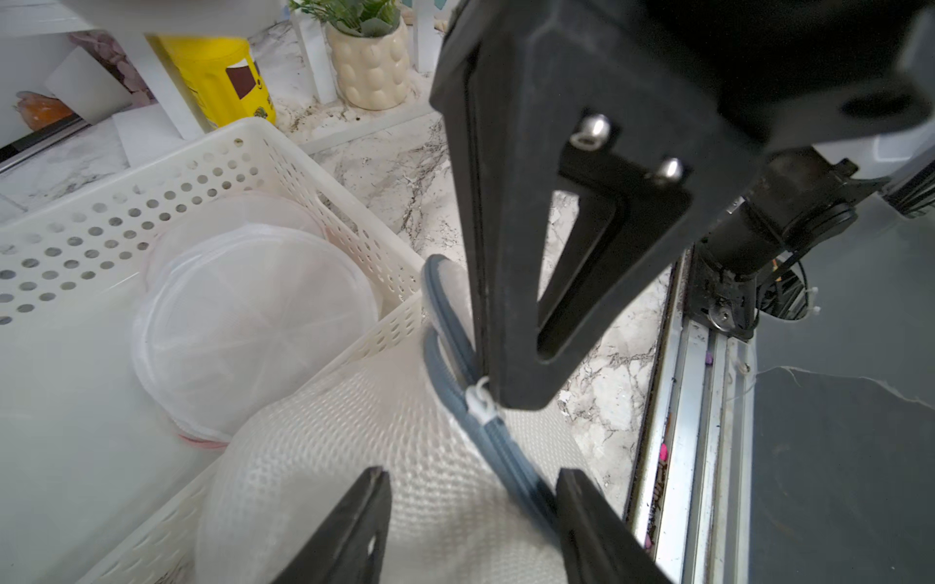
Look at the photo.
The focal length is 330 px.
- If the gripper needs to reach the yellow bottle near (x=215, y=63), does it go right or left from the camera's viewpoint?
= left
- Would a gripper entering from the right border of the photo reach the yellow bottle near (x=215, y=63) sooner than one entering from the left border?
= no
